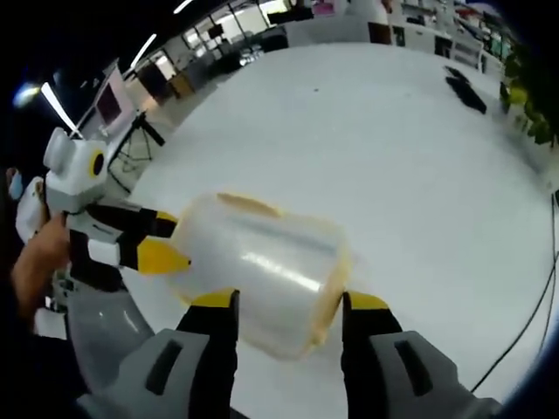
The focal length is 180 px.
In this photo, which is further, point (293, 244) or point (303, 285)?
point (293, 244)

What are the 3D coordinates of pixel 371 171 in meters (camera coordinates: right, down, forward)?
(0.110, -0.051, 0.219)

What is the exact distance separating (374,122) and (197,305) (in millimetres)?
327

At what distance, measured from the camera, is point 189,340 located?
51mm

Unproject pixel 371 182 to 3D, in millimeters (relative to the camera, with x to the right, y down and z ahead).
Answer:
(106, -36, 212)

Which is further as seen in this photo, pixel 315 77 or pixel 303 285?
pixel 315 77

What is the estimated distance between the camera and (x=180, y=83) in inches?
127.60

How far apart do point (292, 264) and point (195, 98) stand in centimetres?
428.7

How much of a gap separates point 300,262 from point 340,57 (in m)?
0.662

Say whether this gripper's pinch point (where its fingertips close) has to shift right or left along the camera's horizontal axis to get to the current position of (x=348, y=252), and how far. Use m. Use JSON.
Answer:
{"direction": "right", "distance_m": 0.054}

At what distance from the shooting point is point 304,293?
16.5 centimetres

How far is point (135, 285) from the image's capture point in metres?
0.262

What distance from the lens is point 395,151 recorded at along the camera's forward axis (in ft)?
0.724

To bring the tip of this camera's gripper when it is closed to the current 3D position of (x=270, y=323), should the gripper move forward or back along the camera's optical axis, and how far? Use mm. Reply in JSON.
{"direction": "forward", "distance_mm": 36}

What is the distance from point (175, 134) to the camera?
0.516m

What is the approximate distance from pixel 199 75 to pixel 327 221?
5.140 metres

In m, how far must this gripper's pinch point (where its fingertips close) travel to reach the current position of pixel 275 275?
0.059

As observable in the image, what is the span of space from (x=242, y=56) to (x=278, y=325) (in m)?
5.304

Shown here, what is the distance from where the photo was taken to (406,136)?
225 millimetres

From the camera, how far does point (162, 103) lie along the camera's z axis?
369.6 cm

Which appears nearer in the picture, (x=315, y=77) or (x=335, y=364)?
(x=335, y=364)

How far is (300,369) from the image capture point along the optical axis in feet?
0.452

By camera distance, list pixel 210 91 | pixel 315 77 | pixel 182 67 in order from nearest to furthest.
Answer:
pixel 315 77
pixel 210 91
pixel 182 67

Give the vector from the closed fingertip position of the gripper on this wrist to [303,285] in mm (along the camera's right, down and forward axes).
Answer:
(5, 16, 41)

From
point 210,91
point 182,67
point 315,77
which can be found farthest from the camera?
point 182,67

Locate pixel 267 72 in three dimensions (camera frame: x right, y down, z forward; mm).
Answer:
(-67, -503, 530)

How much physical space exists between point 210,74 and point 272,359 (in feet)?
17.551
